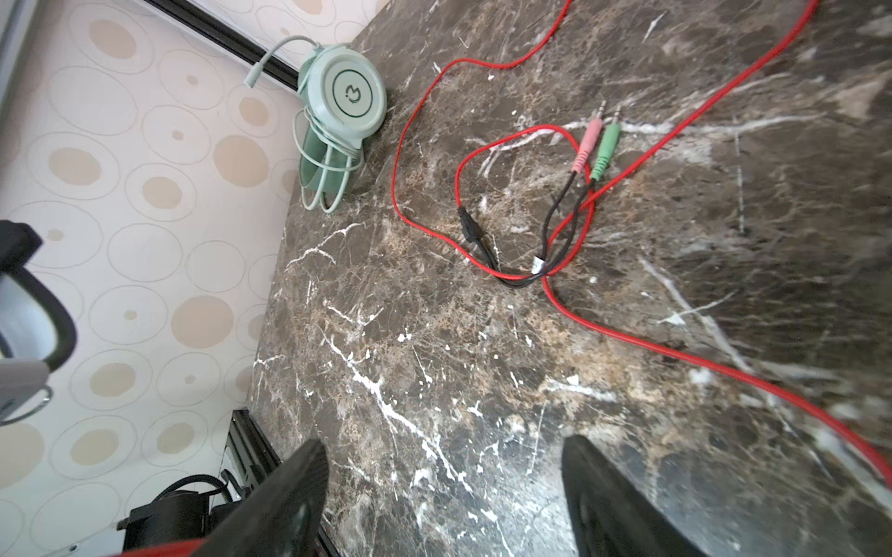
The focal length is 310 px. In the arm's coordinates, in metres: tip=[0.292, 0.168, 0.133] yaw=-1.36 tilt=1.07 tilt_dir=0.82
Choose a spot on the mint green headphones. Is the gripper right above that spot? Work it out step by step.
Mint green headphones: pixel (338, 106)
Where the gripper would land: (600, 425)
Gap right in the image ≈ -0.235 m
Gap up in the image ≈ 0.338 m
Image right, in the arm's axes = (cos(yaw), sin(yaw)) = (cos(-1.36), sin(-1.36)) = (0.209, -0.978)
Image up, in the arm's axes = (-sin(yaw), cos(yaw)) = (0.978, 0.209)
Move = gap right × image right + gap up × image up = -0.235 × (0.209, -0.978) + 0.338 × (0.978, 0.209) = (0.281, 0.300) m
New position = tip + move = (0.292, 0.168) + (0.281, 0.300) = (0.573, 0.468) m
Distance to move = √(0.281² + 0.300²) = 0.411 m
Lined up (within 0.02 m)? 0.411 ≥ 0.02, so no
